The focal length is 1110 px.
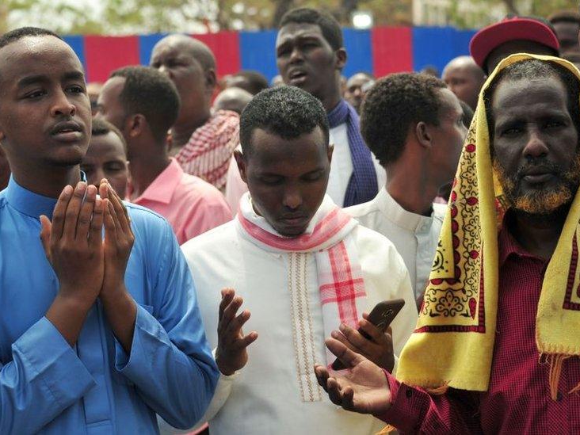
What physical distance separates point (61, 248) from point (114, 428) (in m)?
0.57

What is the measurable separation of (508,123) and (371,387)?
90 centimetres

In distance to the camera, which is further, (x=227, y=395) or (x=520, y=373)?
(x=227, y=395)

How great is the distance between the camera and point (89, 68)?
13428 mm

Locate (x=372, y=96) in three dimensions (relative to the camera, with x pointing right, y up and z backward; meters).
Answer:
(0.40, 0.59, -5.36)

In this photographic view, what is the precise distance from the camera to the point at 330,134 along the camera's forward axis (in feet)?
20.1

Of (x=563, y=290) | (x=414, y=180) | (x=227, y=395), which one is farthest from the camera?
(x=414, y=180)

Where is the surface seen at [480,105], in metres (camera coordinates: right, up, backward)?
(0.58, 0.34, -3.40)

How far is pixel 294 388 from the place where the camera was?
394 cm

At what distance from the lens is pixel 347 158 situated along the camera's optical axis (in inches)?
233

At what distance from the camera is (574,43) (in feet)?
26.6

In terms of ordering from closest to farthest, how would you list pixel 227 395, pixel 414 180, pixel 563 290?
pixel 563 290
pixel 227 395
pixel 414 180

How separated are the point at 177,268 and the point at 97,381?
50 cm

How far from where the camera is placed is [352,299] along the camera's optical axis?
405cm

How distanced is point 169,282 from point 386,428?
87cm

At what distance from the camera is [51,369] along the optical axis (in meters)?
3.21

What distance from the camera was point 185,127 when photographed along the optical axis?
7.29 metres

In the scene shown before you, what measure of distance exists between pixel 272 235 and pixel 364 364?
0.94 meters

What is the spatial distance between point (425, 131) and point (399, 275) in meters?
1.14

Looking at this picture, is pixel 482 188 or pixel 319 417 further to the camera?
pixel 319 417

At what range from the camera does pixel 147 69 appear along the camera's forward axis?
6489 millimetres

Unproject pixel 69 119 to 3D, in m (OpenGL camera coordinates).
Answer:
(-0.70, 0.31, -3.52)
